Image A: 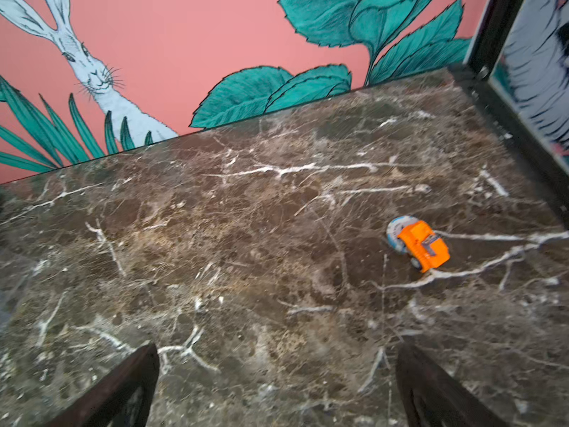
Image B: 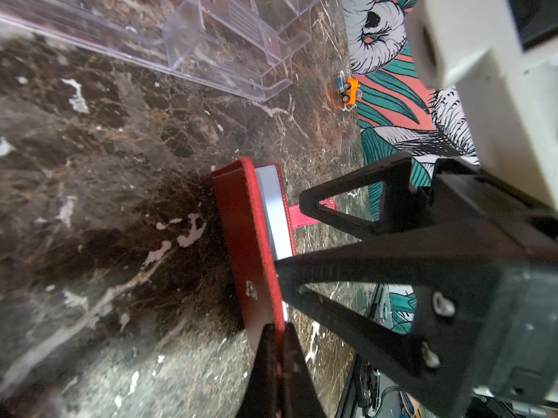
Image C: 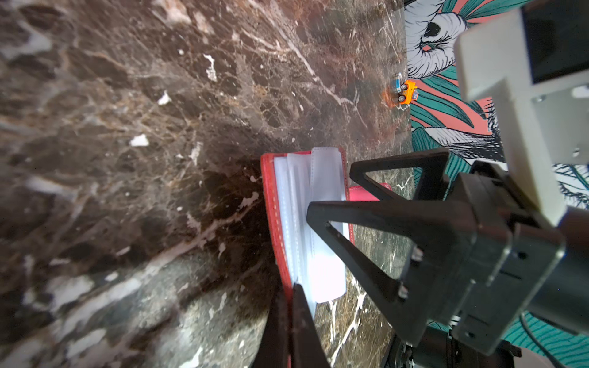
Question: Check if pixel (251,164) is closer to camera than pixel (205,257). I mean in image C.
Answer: No

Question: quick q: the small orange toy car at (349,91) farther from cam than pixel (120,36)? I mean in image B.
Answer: Yes

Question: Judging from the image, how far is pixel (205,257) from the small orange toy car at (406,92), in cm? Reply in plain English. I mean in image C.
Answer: Close to 49.0cm.

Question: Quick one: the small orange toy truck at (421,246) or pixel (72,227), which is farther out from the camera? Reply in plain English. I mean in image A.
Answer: My answer is pixel (72,227).

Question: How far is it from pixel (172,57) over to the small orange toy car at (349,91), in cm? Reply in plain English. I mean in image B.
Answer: Just about 40.3cm.

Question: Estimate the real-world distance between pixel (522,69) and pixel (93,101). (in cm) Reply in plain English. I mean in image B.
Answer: I'd say 15.9cm.

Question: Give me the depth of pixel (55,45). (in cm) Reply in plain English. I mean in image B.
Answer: Its depth is about 8.8cm.

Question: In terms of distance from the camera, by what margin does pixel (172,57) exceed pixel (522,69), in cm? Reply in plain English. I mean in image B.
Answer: It's 5.6cm farther away.

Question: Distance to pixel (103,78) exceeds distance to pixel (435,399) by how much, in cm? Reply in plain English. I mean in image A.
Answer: Pixel (103,78) sits 36.4cm further back.

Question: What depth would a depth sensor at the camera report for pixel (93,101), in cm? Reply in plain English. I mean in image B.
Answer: About 9.8cm.

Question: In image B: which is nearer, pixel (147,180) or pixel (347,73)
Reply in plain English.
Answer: It looks like pixel (147,180) is nearer.

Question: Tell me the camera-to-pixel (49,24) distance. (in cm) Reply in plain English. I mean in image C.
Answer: Roughly 6.5cm from the viewpoint.

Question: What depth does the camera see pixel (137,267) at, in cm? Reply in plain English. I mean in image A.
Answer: It's roughly 33.7cm from the lens.

